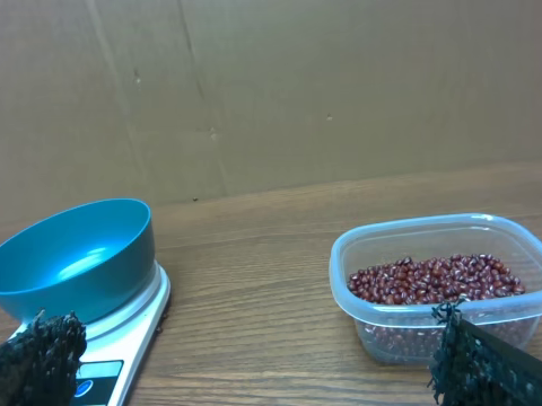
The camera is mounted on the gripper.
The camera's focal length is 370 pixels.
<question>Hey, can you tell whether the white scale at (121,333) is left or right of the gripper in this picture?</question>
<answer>left</answer>
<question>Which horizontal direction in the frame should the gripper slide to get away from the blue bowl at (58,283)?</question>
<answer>right</answer>
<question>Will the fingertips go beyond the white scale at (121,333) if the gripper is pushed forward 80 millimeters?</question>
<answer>nope</answer>
